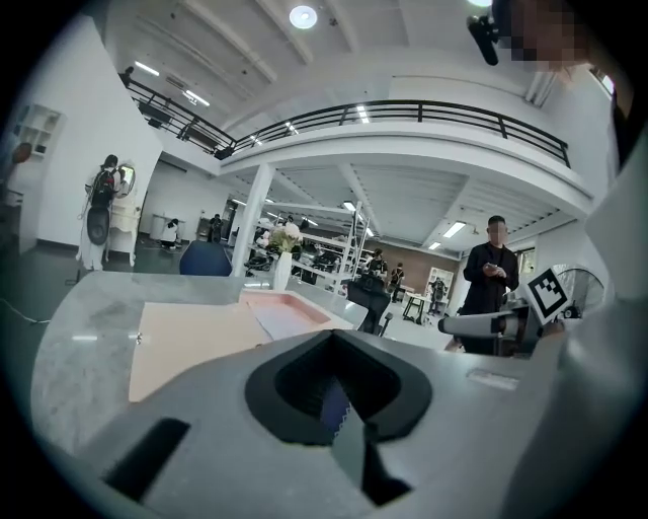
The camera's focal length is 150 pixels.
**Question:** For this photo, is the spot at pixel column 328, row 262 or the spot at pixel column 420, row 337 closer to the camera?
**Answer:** spot at pixel column 328, row 262

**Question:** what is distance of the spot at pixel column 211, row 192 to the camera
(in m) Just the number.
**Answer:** 4.12

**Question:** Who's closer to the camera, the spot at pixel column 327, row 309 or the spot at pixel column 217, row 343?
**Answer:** spot at pixel column 217, row 343

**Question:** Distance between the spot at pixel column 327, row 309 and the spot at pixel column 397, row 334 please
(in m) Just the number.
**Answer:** 2.84

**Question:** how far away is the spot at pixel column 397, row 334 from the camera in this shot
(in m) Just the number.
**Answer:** 2.77

